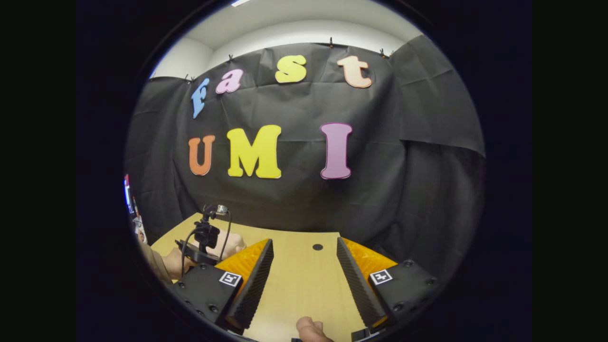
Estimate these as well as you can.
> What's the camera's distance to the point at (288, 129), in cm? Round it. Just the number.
77
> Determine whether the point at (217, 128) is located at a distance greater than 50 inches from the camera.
no
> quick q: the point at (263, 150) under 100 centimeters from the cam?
yes
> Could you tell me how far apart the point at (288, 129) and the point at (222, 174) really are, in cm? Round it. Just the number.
51
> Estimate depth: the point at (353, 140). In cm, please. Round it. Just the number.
76
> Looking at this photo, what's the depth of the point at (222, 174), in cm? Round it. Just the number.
88
